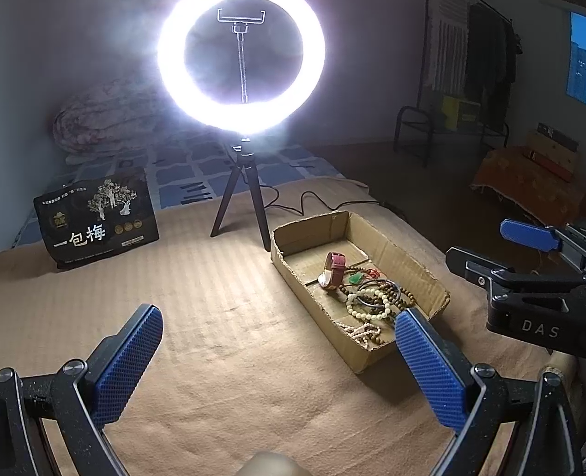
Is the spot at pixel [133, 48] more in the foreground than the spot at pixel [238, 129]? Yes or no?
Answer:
No.
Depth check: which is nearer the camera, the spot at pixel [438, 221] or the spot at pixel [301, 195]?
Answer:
The spot at pixel [301, 195] is in front.
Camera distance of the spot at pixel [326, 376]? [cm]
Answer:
About 32.8 cm.
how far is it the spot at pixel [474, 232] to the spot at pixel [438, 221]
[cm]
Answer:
Approximately 21.0 cm.
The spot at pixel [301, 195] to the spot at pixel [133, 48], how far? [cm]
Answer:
Somewhere around 107.0 cm.
